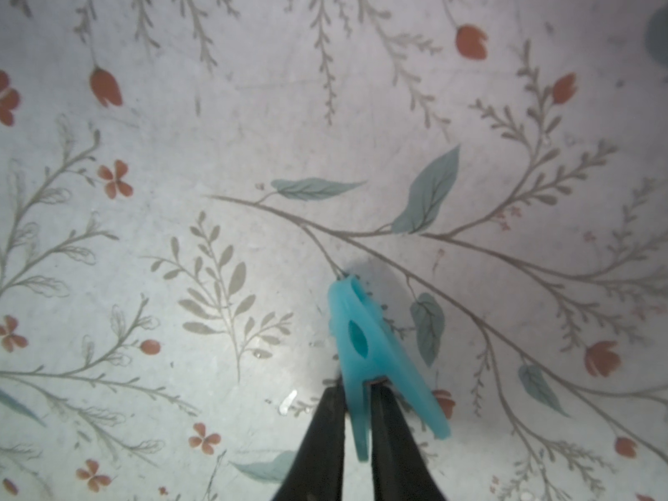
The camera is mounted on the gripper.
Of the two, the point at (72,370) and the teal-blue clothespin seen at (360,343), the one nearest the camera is the teal-blue clothespin seen at (360,343).
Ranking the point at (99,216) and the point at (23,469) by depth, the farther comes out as the point at (23,469).
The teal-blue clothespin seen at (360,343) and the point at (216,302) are 5.2 cm apart.
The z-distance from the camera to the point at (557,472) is 9.1 cm.
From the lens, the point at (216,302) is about 10.1 cm away.
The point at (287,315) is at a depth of 9.8 cm.
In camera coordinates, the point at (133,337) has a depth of 11.0 cm.
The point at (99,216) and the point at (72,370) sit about 6.0 cm from each other.
